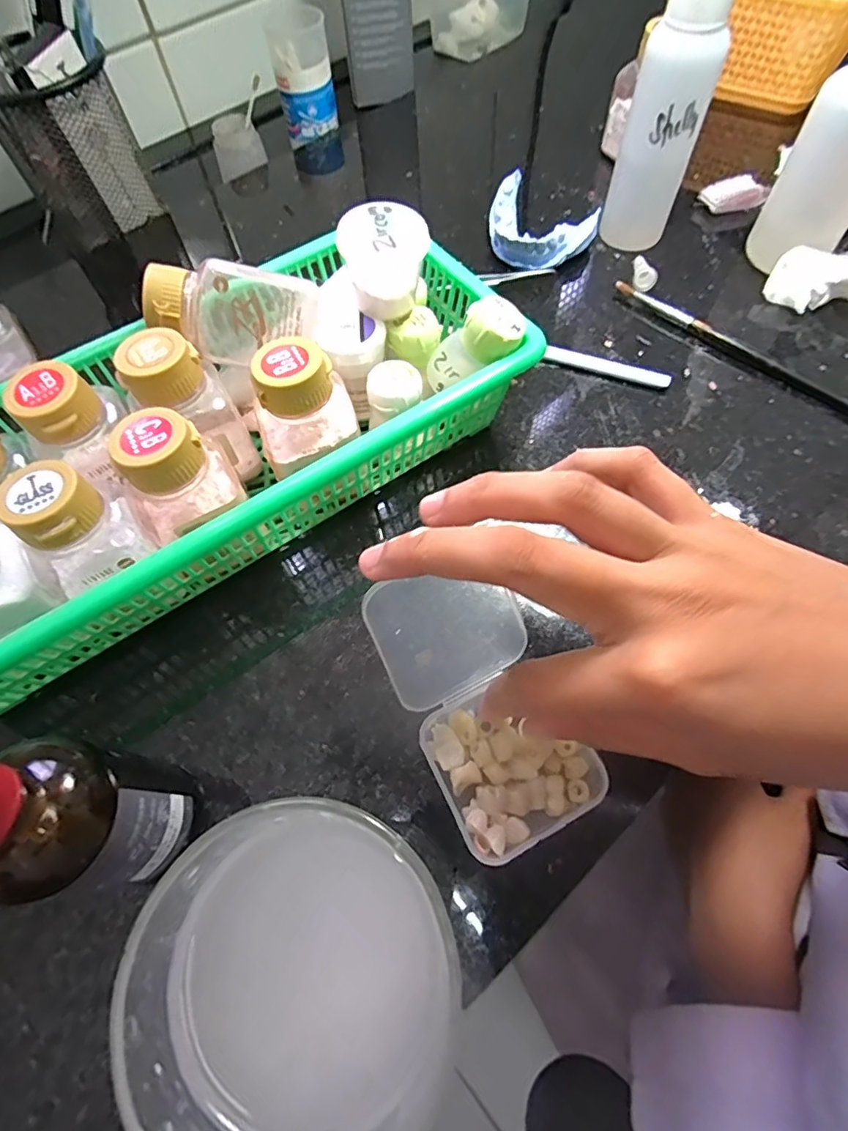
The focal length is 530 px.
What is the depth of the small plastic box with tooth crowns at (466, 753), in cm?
20.6
